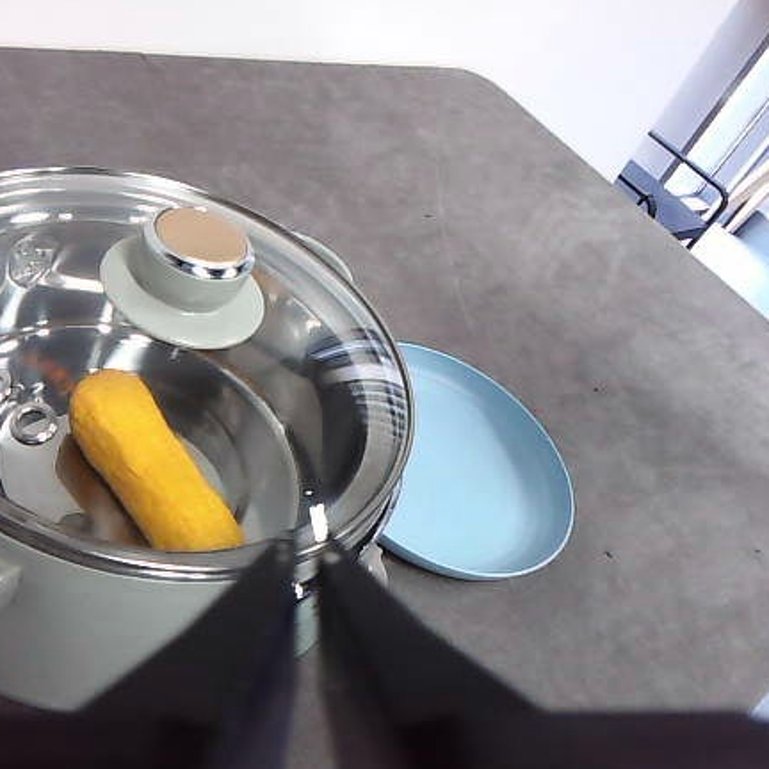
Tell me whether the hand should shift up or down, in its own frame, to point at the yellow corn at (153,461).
down

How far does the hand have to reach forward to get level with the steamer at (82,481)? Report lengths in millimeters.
247 millimeters

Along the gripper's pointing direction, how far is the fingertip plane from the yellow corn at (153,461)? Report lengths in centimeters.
22.2 centimeters

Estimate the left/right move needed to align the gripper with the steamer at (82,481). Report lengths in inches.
left 4.4 inches

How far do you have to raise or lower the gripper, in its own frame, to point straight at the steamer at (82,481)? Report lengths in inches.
down 4.3 inches

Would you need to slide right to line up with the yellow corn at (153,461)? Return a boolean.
false

